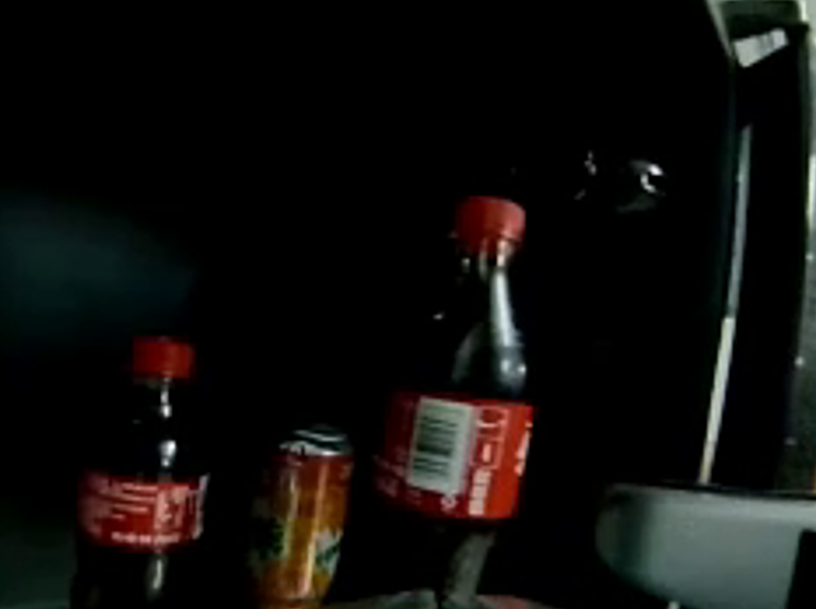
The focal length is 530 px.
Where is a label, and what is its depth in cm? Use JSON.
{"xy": [457, 460], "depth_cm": 20.0}
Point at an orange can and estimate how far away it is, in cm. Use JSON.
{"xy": [309, 477], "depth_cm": 31.1}
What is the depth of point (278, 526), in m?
0.309
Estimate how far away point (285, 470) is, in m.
0.310
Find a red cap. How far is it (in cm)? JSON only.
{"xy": [159, 358], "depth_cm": 24.4}
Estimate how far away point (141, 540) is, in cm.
22.8
